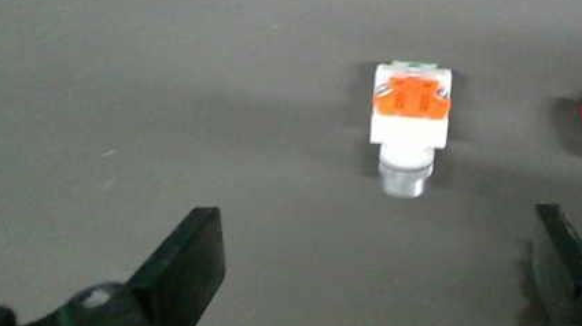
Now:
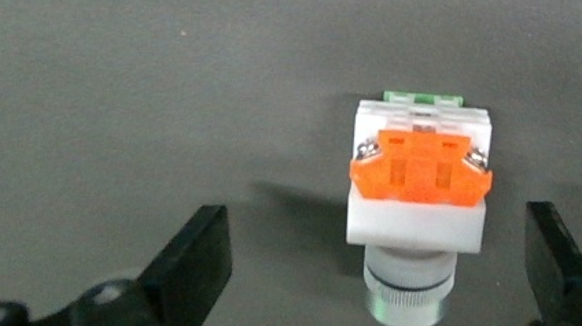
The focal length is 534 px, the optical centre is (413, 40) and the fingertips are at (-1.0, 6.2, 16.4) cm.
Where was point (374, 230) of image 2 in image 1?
[386, 134]
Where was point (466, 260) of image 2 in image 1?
[438, 153]
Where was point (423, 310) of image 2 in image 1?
[413, 184]
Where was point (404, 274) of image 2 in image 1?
[402, 161]
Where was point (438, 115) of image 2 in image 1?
[422, 72]
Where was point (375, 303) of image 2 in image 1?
[386, 181]
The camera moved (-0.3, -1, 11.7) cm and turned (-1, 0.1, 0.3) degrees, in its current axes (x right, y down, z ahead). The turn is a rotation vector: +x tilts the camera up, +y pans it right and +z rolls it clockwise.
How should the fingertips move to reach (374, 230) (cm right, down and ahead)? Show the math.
Match in image 1: (386, 134)
Lens distortion: small
Corrected for the turn = (386, 134) rotated by (1, -0.1, -0.3) degrees = (386, 125)
Disparity in y = 125 - 230 = -105 px
Pixels from centre = 125 - 40 = 85 px
Depth = (focal length · move down - pixels from centre · move ahead) / disparity = (534 · (-1) - 85 · 11.7) / (-105) = (-534 - 994.5) / (-105) = -1528.5 / (-105) = 14.6 cm
Right of the camera = (x - centre x) · depth / focal length = (374 - 413) · 14.6 / 534 = -1.1 cm
Down from the camera = (y - centre y) · depth / focal length = (230 - 40) · 14.6 / 534 = 5.2 cm
Offset = (right, down, depth) - fingertips = (-1.1, 5.2, 14.6) - (-1.0, 6.2, 16.4) = (-0.1, -1.0, -1.8) cm
Is that point where the fingertips would close? maybe
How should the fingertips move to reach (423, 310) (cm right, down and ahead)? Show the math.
Match in image 1: (413, 184)
Lens distortion: small
Corrected for the turn = (413, 184) rotated by (1, -0.1, -0.3) degrees = (413, 174)
Disparity in y = 174 - 310 = -136 px
Pixels from centre = 174 - 40 = 134 px
Depth = (focal length · move down - pixels from centre · move ahead) / disparity = (534 · (-1) - 134 · 11.7) / (-136) = (-534 - 1567.8) / (-136) = -2101.8 / (-136) = 15.5 cm
Right of the camera = (x - centre x) · depth / focal length = (423 - 413) · 15.5 / 534 = 0.3 cm
Down from the camera = (y - centre y) · depth / focal length = (310 - 40) · 15.5 / 534 = 7.8 cm
Offset = (right, down, depth) - fingertips = (0.3, 7.8, 15.5) - (-1.0, 6.2, 16.4) = (1.3, 1.6, -0.9) cm
Is that point where the fingertips would close? maybe
